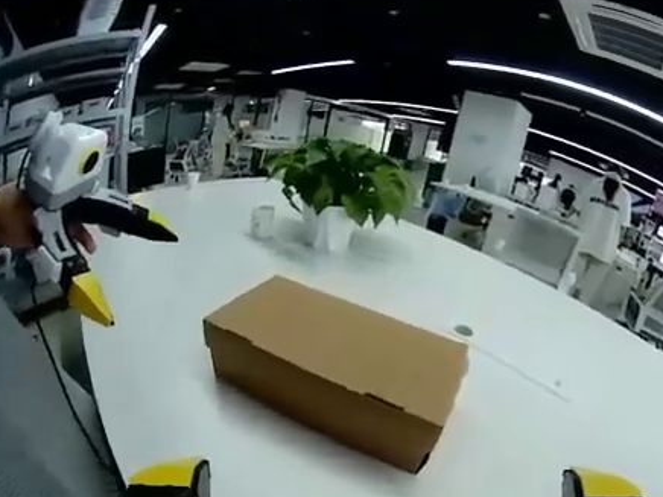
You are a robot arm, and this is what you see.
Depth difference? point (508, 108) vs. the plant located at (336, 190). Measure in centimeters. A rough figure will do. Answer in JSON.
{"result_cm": 371}
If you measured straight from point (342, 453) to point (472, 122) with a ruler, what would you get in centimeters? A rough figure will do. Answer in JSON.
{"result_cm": 571}
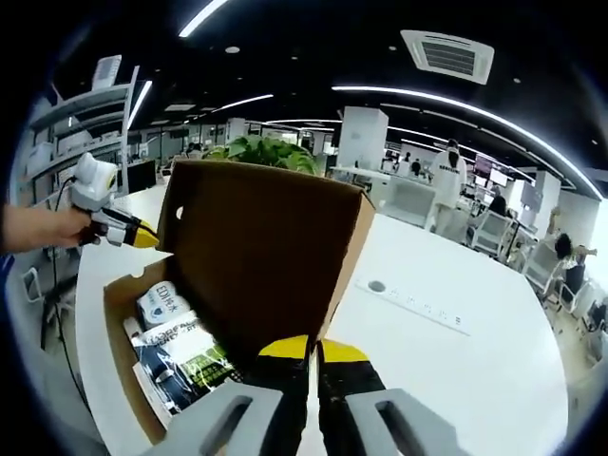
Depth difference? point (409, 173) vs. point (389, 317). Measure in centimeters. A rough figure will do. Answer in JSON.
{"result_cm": 450}
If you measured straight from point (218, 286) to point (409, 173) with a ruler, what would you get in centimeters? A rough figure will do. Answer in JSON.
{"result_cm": 577}
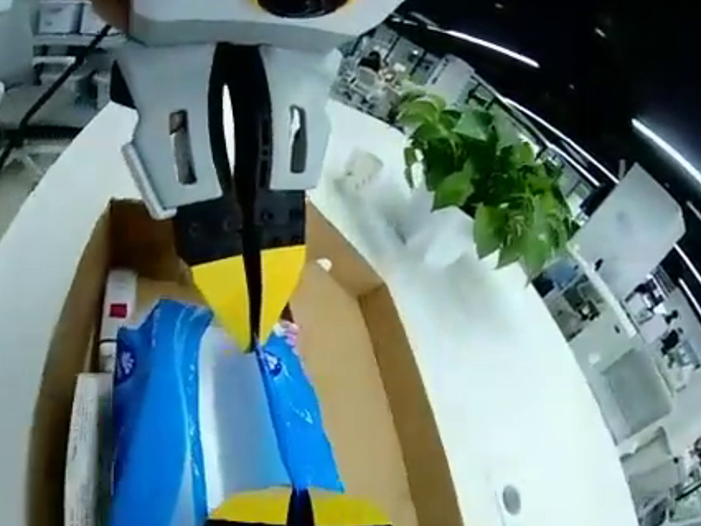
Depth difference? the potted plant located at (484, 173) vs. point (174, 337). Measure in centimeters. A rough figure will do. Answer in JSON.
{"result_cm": 39}
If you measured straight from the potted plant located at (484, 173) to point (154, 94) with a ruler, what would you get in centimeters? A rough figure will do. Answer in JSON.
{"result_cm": 51}
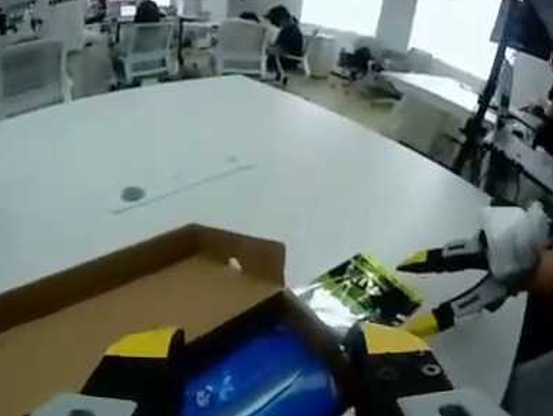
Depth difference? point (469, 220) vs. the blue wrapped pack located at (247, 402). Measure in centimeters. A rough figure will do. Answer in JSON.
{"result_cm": 36}
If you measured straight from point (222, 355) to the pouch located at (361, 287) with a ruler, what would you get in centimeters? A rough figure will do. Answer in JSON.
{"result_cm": 21}
